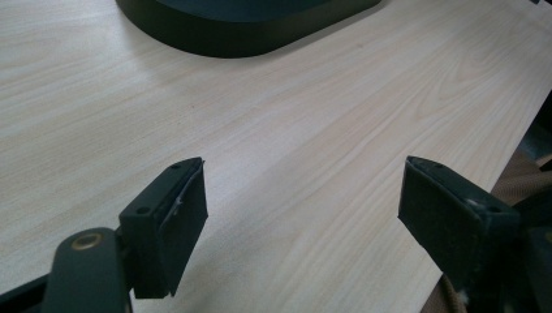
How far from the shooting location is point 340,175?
174 mm

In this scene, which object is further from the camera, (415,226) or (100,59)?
(100,59)

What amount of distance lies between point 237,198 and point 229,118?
0.053 metres

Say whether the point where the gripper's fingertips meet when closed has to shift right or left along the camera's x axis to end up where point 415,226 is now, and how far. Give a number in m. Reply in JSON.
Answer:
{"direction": "right", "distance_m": 0.033}

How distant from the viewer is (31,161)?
0.441 feet

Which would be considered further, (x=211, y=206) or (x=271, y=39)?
(x=271, y=39)

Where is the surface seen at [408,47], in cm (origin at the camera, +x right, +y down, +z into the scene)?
(12.5, -10.3, 26.6)

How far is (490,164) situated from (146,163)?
0.238 metres

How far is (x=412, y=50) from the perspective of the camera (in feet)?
0.871

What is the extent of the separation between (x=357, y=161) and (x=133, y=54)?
0.160 meters

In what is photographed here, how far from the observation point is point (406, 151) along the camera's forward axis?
198mm

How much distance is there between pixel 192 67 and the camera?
18.8cm

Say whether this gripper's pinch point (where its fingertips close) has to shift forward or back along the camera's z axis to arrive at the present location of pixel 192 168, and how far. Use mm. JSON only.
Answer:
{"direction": "back", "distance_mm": 22}

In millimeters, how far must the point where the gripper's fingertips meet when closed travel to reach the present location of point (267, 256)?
51

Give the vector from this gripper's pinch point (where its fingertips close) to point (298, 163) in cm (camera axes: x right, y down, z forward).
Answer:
(0.4, -0.3, 5.8)

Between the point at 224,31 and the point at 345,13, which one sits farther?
the point at 345,13

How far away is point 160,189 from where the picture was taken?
0.256ft

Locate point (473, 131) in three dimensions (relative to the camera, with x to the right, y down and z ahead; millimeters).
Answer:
(160, -21, 228)

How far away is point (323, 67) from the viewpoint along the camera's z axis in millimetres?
221

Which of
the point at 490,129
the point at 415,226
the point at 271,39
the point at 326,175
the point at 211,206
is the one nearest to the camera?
the point at 415,226

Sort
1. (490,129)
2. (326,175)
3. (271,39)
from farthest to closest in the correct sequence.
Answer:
(490,129), (271,39), (326,175)

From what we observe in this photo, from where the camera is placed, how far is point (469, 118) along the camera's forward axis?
9.27 inches

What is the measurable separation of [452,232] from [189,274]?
0.349 ft

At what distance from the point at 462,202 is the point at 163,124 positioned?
0.147 m

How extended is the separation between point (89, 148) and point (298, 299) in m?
0.129

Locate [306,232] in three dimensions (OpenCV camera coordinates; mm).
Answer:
(16, 40, 150)

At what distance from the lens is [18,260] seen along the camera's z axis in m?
0.115
